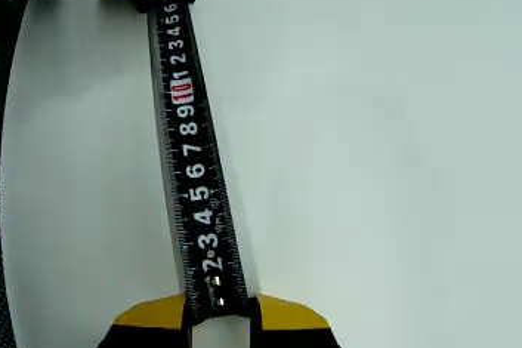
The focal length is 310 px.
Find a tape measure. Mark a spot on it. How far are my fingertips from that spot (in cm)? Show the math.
Where the fingertips would meet: at (231, 282), depth ≈ 12.5 cm
Tape measure: at (197, 197), depth ≈ 12.2 cm
Forward = object depth − fingertip depth = 12.2 − 12.5 = -0.3 cm
Right of the fingertips ≈ -1.4 cm
Down from the fingertips ≈ -3.9 cm
Distance = √(forward² + right² + down²) = √((-0.3)² + (-1.4)² + (-3.9)²) = 4.2 cm
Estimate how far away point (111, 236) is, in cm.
13.4
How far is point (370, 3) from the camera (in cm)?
16.7
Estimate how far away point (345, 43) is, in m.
0.16
